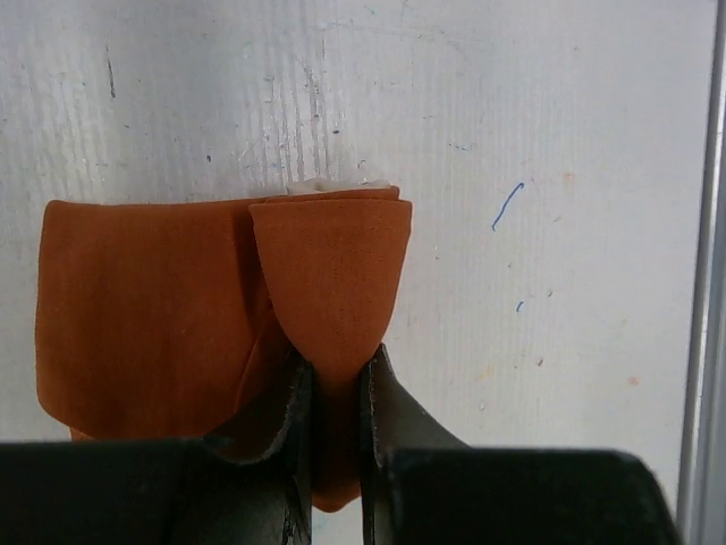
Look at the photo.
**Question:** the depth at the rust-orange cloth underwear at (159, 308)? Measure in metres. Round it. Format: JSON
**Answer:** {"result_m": 0.12}

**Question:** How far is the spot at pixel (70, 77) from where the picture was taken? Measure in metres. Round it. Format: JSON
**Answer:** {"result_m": 0.11}

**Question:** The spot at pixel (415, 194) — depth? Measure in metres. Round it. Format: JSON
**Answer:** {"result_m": 0.16}

